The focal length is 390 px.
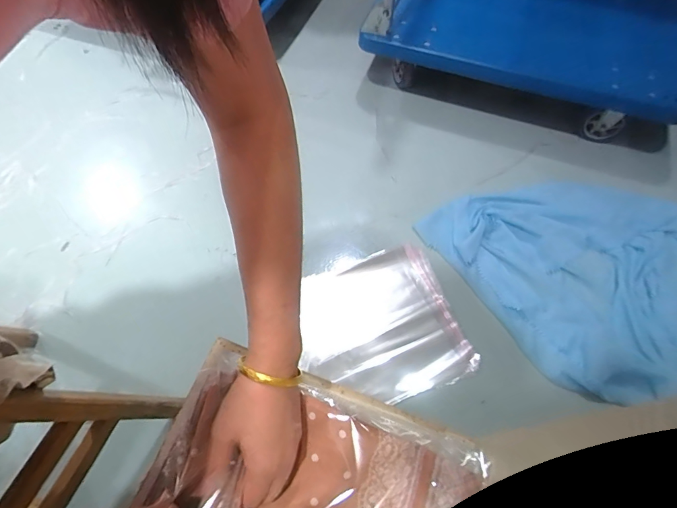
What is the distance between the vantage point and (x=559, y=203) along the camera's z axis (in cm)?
94.2

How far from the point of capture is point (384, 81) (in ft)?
4.001

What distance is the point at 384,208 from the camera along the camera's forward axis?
96.7 cm

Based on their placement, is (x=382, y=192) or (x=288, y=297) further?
(x=382, y=192)

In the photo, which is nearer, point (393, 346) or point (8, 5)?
point (8, 5)

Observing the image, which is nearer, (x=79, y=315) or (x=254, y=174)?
(x=254, y=174)

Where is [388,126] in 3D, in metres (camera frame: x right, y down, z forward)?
(0.140, -0.361, 1.113)

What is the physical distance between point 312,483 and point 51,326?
734mm

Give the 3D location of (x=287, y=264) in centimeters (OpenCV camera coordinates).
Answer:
(-4.6, 0.9, 34.8)

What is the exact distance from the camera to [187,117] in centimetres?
107.4

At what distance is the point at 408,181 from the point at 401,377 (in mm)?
489

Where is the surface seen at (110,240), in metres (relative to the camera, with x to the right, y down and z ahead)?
(-0.545, -0.031, 0.931)

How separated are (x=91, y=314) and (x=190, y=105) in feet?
1.961

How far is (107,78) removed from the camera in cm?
112.2

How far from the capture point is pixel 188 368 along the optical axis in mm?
784

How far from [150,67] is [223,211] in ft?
1.759

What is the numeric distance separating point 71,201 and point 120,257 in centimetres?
24.5

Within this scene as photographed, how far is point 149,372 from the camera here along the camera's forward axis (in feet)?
2.546

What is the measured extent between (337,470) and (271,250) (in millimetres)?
216

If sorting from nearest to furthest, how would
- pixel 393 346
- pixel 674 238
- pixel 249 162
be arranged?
pixel 249 162, pixel 393 346, pixel 674 238

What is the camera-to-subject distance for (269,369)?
33.1cm

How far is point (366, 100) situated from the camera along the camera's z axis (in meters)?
1.200

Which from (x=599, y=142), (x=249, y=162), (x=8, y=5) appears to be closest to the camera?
(x=8, y=5)
